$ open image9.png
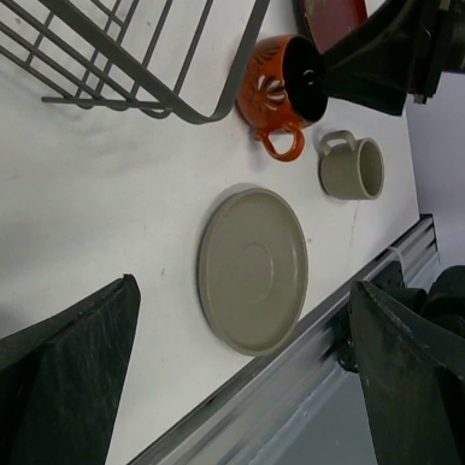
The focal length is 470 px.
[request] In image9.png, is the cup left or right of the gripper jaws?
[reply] right
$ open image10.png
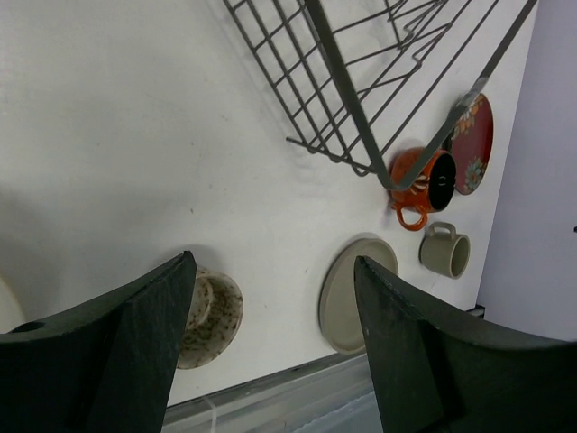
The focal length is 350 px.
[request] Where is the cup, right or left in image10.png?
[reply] right
